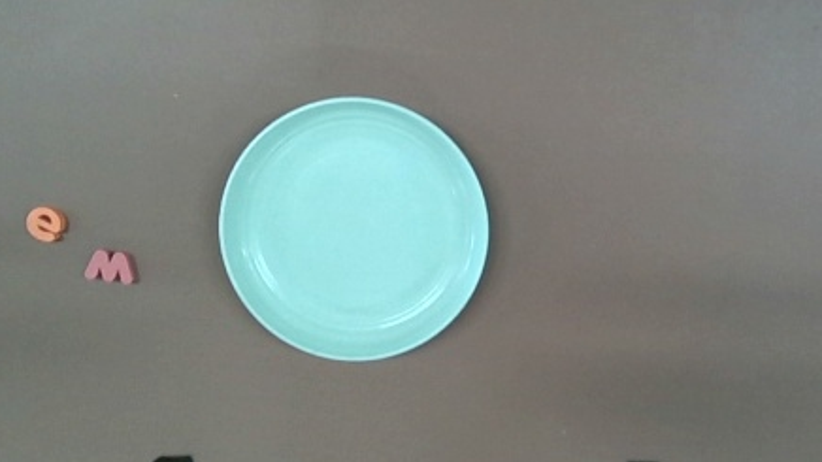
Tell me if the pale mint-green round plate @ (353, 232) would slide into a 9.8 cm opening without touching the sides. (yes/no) no
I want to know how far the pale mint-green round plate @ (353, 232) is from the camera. 563 mm
